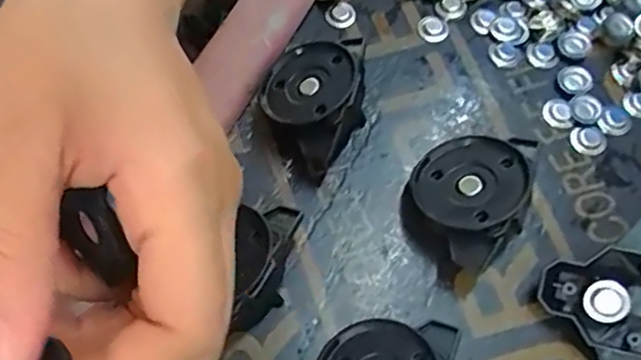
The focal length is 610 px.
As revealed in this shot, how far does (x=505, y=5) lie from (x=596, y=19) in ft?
0.130

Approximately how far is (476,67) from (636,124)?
7.1cm

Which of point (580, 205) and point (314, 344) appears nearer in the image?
point (314, 344)

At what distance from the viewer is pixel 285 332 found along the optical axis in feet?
0.767

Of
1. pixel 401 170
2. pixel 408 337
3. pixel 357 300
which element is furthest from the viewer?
pixel 401 170

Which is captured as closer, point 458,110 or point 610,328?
point 610,328

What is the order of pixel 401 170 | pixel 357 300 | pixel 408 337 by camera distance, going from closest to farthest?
pixel 408 337 < pixel 357 300 < pixel 401 170

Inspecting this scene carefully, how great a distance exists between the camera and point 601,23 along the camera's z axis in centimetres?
29.0

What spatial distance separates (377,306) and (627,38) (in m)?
0.167

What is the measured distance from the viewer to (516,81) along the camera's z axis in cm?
28.4

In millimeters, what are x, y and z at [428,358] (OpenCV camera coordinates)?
(36, 61, 208)

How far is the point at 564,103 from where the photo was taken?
0.276 metres

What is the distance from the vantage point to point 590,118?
0.274m

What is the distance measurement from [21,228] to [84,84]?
0.120 feet

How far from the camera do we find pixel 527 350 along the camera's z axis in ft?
0.767

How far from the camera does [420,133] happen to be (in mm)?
271

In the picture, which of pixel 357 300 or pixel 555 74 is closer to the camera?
pixel 357 300

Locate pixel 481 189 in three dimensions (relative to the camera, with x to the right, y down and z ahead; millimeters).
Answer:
(61, 4, 241)

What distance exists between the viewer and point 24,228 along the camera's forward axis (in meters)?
0.131

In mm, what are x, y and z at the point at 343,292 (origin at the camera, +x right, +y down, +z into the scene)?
(9, 45, 241)

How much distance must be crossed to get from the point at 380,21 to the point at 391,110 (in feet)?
0.156

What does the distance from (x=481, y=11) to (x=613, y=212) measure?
11.0cm

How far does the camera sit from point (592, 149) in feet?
0.885
